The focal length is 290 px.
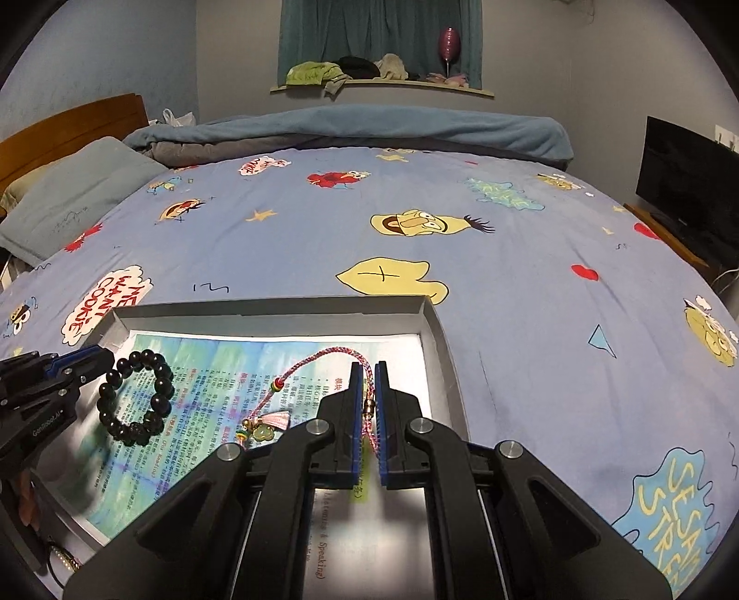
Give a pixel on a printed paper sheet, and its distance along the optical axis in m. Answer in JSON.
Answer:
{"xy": [221, 369], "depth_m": 0.180}

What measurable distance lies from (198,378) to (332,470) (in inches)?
6.37

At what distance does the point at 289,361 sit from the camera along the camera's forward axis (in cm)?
18.5

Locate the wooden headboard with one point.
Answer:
[69, 129]

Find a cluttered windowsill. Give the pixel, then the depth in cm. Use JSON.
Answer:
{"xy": [391, 69], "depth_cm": 159.1}

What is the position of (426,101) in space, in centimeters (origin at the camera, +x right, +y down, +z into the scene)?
(42.6, -142.0, 160.7)

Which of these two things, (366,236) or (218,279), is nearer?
(218,279)

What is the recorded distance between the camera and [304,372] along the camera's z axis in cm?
17.7

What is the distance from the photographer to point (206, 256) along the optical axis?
320mm

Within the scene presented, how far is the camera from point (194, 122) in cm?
140.1

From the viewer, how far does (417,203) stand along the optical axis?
41.5cm

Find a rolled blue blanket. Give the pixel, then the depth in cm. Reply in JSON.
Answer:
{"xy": [350, 126], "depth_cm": 81.9}

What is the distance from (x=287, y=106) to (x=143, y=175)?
136.3cm

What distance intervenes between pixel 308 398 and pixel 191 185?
72.4 cm

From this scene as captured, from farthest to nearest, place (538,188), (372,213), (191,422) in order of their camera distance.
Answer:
(538,188), (372,213), (191,422)

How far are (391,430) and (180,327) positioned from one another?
0.208 meters

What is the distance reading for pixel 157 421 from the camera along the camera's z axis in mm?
139

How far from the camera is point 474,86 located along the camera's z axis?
149.4 cm

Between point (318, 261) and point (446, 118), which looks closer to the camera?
point (318, 261)

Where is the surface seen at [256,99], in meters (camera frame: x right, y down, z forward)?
(-0.812, -1.511, 1.602)

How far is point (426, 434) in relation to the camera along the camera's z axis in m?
0.066
